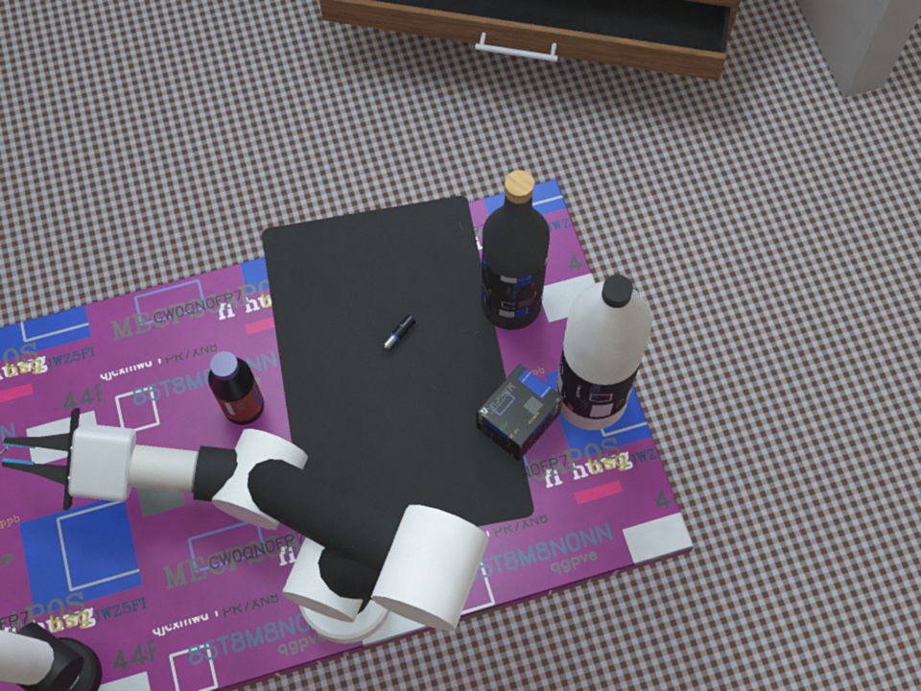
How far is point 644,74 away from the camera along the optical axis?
262.4 cm

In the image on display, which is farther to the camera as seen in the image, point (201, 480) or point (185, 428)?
point (185, 428)

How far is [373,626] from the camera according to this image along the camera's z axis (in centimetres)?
144.2

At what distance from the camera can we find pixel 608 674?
85.55 inches

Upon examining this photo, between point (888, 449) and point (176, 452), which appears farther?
point (888, 449)

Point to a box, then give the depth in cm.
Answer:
[519,412], 150.7 cm

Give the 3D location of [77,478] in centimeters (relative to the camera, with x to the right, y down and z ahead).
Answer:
(-42.2, 14.6, 142.7)

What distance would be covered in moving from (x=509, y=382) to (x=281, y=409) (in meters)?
0.282

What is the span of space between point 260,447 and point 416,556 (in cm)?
35.9

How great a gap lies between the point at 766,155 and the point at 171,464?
1.532 meters

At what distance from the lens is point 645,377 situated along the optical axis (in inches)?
93.48

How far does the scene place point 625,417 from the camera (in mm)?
1566

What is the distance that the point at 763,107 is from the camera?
2.592 metres

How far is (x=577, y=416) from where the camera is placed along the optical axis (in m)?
1.533

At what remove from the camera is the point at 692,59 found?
7.730ft

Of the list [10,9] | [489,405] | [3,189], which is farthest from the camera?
[10,9]

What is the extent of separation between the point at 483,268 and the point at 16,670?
2.166ft

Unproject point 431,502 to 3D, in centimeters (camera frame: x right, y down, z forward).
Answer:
(-3.4, 18.5, 152.7)
